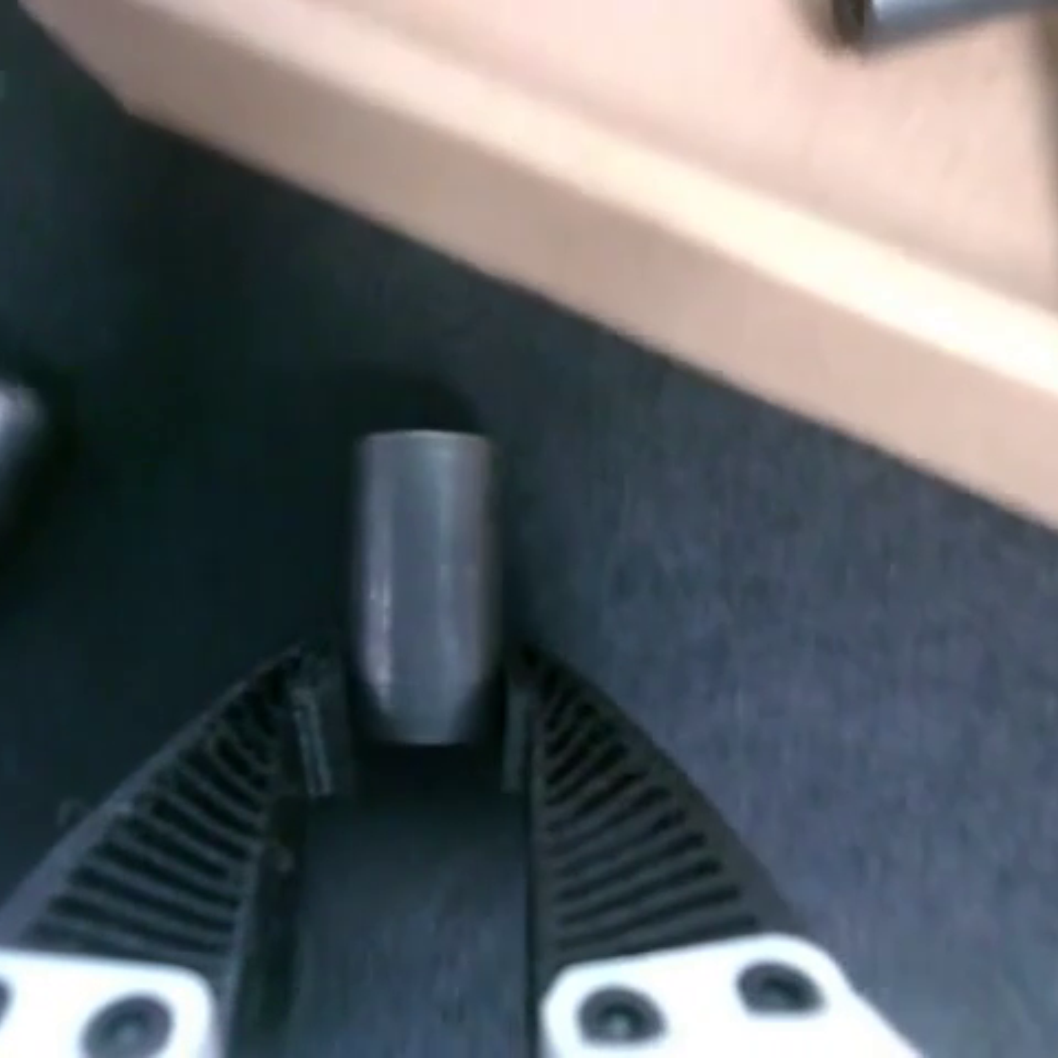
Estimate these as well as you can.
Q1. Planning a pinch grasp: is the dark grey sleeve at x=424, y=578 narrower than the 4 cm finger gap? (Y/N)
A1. Y

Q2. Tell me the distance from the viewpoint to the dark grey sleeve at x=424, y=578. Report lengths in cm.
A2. 12.1 cm

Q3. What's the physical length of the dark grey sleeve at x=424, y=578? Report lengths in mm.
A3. 38 mm

